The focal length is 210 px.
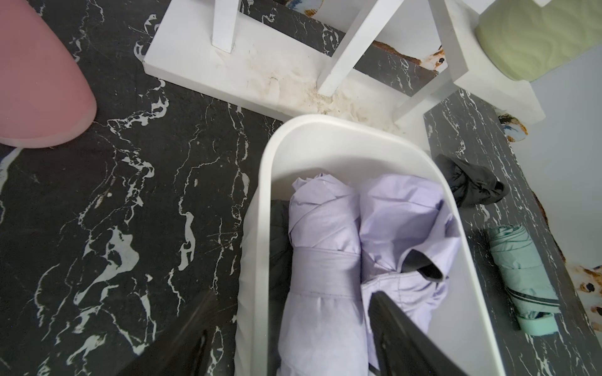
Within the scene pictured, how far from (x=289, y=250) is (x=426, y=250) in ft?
0.320

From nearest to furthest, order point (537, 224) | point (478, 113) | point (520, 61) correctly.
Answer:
point (520, 61)
point (537, 224)
point (478, 113)

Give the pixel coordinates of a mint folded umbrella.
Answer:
(517, 276)

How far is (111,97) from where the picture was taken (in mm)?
220

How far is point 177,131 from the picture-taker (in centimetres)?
23.6

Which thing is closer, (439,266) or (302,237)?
(439,266)

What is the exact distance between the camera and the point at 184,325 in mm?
75

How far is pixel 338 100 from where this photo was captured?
1.115ft

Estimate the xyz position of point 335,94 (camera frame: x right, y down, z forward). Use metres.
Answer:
(0.068, -0.136, 0.343)

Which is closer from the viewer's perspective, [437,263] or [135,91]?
[437,263]

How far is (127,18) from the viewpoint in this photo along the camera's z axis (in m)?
0.256

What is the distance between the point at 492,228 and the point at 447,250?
1.390 feet

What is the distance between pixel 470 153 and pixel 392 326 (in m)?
0.566

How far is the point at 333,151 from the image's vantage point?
6.72 inches

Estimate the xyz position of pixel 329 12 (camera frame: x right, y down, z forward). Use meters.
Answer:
(0.072, -0.329, 0.431)

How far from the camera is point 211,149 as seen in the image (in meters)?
0.245

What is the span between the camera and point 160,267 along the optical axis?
19.1 centimetres

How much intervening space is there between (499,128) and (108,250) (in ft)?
2.897
